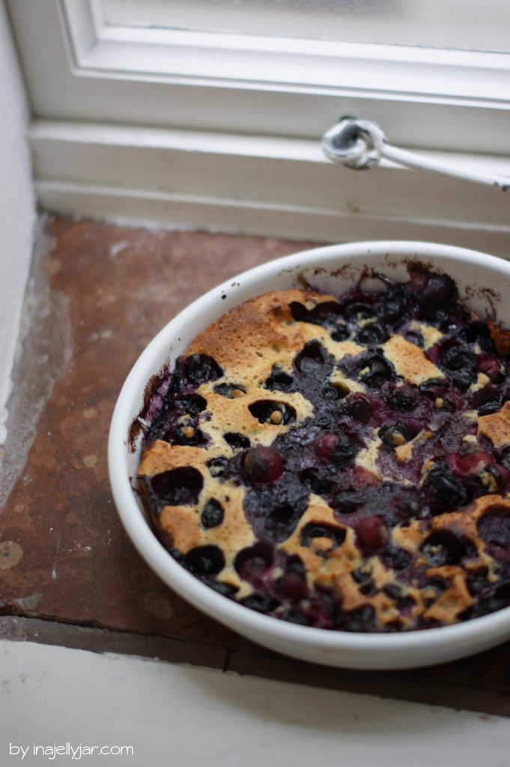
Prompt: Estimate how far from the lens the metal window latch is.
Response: It's roughly 56.1cm from the lens.

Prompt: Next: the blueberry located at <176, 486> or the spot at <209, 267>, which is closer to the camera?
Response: The blueberry located at <176, 486> is the nearer one.

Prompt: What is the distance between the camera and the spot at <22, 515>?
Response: Estimated at 52.1cm.

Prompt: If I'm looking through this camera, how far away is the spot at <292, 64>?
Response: 59.0cm from the camera.

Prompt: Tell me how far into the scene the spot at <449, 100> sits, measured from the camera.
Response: Close to 57.1cm.

